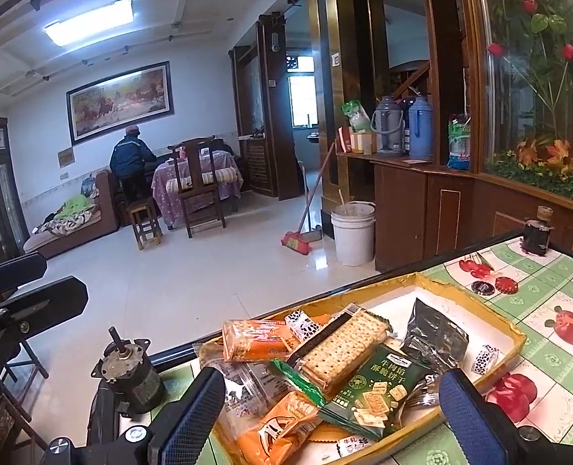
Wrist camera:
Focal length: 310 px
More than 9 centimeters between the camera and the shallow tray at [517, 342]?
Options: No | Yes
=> Yes
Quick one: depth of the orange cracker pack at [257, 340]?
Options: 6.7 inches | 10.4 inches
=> 10.4 inches
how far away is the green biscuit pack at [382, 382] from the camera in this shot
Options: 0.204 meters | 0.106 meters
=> 0.204 meters
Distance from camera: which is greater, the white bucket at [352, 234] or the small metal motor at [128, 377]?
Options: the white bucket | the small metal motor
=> the white bucket
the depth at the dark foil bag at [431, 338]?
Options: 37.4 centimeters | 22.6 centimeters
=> 22.6 centimeters
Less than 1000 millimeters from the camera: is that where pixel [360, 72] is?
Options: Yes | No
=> No
